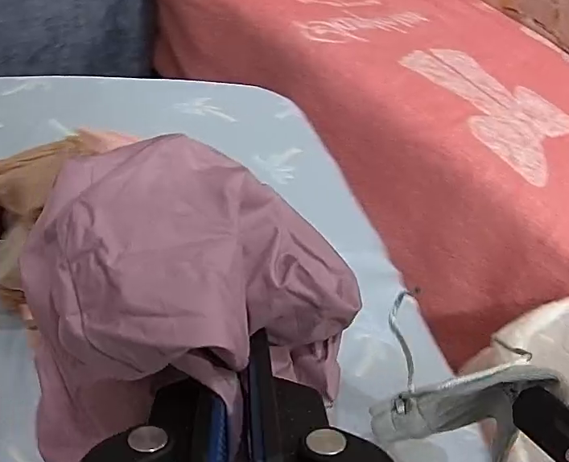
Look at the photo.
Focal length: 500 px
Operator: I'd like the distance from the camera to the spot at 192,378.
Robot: From where the picture was taken, the spot at 192,378 is about 96 mm away.
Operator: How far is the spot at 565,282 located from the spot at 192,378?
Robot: Straight-line distance, the spot at 565,282 to the spot at 192,378: 437 mm.
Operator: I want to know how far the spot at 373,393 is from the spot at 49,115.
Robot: The segment joining the spot at 373,393 and the spot at 49,115 has a length of 323 mm.
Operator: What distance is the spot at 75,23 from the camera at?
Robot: In camera coordinates, the spot at 75,23 has a depth of 605 mm.
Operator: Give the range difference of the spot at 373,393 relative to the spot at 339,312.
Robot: Behind the spot at 339,312, at a greater camera distance, sits the spot at 373,393, by 178 mm.
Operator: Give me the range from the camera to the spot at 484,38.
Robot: The camera is separated from the spot at 484,38 by 736 mm.
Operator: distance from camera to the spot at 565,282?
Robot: The z-distance from the camera to the spot at 565,282 is 422 mm.
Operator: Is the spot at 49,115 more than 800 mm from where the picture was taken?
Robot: No
